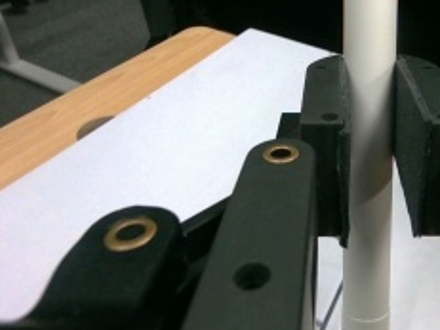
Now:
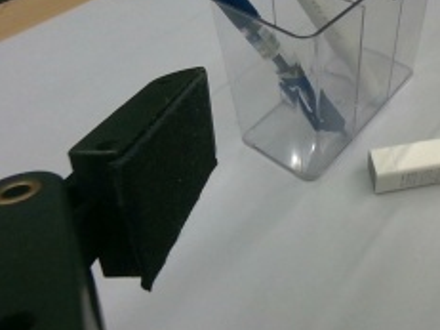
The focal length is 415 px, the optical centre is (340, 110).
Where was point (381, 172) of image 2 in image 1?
out of view
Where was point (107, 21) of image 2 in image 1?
out of view
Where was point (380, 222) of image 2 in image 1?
out of view
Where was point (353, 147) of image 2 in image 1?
out of view
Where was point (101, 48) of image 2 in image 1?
out of view
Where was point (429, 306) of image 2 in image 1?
out of view
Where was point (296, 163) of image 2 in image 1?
out of view
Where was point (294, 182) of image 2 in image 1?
out of view
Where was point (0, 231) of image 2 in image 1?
on the gripper
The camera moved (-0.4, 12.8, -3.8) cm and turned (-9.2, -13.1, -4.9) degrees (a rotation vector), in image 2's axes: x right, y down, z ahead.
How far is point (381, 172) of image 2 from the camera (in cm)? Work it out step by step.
Match in image 1: out of view, so can't triangulate
Estimated depth ≈ 22.6 cm
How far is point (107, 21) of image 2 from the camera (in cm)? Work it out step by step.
Match in image 1: out of view, so can't triangulate
Estimated depth ≈ 35.3 cm
